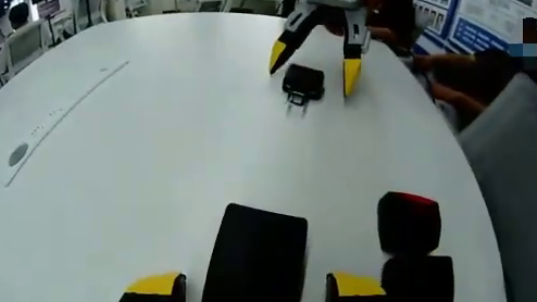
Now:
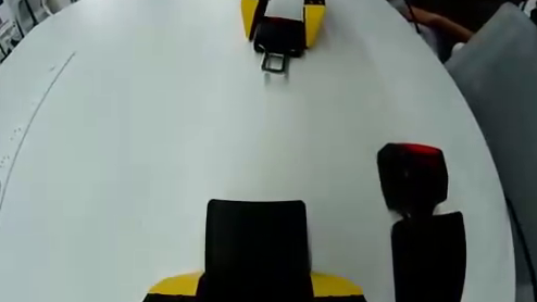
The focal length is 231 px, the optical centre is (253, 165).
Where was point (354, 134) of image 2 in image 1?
[359, 179]
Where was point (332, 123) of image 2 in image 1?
[340, 167]
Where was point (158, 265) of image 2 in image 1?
[156, 253]
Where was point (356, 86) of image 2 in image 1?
[367, 140]
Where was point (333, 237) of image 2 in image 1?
[325, 262]
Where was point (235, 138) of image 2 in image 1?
[253, 164]
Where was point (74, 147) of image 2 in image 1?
[106, 139]
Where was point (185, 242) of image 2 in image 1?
[187, 239]
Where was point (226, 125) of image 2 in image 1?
[247, 152]
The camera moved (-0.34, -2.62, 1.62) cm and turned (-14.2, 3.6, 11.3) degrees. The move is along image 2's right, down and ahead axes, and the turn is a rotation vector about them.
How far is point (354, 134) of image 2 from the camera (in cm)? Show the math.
Same point in image 1: (359, 179)
Lens distortion: too large to triangulate
Depth by eye ≈ 16.7 cm
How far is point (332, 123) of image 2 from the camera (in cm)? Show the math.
Same point in image 1: (340, 167)
Lens distortion: small
Corrected for the turn = (340, 167) rotated by (14.2, -3.6, -11.3) degrees = (320, 93)
Parallax in y = 93 − 123 = -30 px
Pixels from centre = 93 − 165 = -72 px
Depth = (focal length × move down − pixels from centre × move ahead) / parallax = (231 × (-2.62) − (-72) × 1.62) / (-30) = (-605.22 − (-116.64)) / (-30) = -488.58 / (-30) = 16.3 cm
